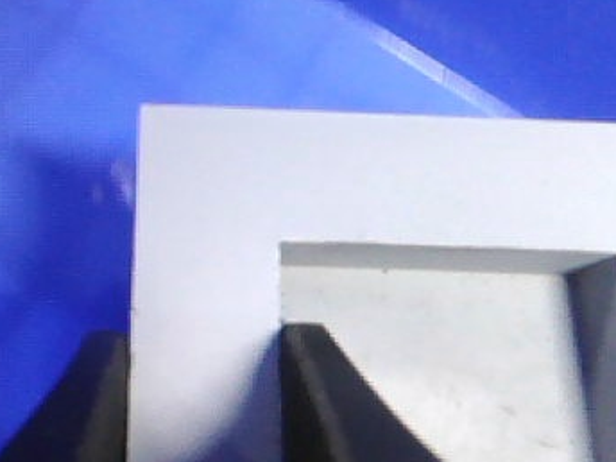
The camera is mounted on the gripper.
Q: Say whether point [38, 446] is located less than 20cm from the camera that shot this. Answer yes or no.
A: yes
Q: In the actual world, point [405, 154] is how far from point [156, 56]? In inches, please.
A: around 5.2in
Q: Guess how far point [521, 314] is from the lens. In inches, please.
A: around 5.5in
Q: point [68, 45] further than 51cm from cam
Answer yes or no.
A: no
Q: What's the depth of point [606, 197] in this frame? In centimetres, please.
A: around 13.0cm
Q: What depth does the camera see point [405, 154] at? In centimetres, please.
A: around 12.8cm
